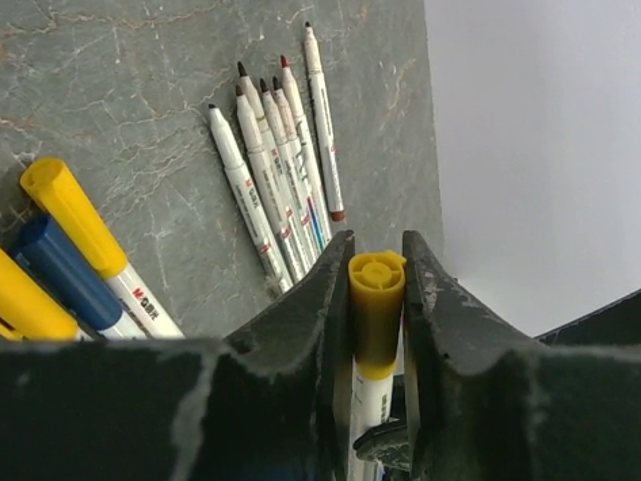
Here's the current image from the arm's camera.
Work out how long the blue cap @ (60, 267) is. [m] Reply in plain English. It's about 0.041 m long.
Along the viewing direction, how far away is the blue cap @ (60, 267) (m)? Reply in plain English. Maybe 0.149 m.
